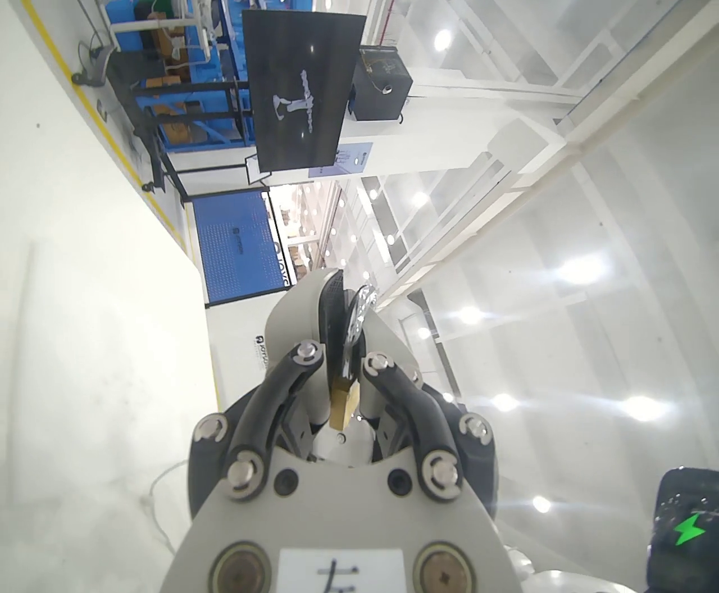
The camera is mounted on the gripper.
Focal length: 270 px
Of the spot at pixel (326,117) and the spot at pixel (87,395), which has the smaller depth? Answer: spot at pixel (87,395)
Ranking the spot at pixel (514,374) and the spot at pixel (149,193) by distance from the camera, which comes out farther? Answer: spot at pixel (514,374)
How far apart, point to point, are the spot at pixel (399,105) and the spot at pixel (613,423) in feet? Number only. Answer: 22.7
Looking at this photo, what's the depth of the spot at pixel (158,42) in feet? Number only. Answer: 6.8
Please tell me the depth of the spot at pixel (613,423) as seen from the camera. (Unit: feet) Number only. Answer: 16.1
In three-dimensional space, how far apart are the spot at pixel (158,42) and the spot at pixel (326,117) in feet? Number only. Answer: 5.2
